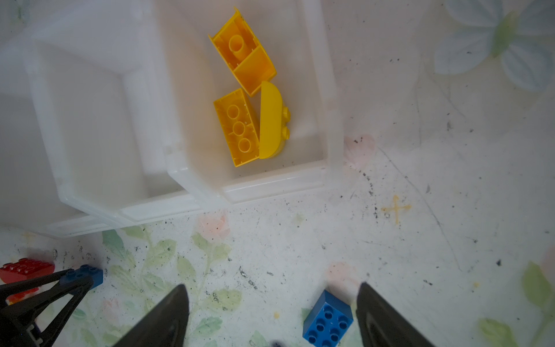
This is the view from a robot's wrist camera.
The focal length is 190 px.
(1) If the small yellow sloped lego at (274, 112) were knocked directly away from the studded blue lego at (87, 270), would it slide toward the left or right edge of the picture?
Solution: right
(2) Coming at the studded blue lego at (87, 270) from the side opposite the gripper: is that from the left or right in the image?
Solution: left
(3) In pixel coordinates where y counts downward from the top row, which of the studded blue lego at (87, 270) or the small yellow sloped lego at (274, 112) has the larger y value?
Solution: the studded blue lego
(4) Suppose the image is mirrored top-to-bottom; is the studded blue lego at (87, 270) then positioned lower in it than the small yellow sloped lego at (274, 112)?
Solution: no
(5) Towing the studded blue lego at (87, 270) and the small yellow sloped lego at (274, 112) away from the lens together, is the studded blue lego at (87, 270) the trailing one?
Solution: no
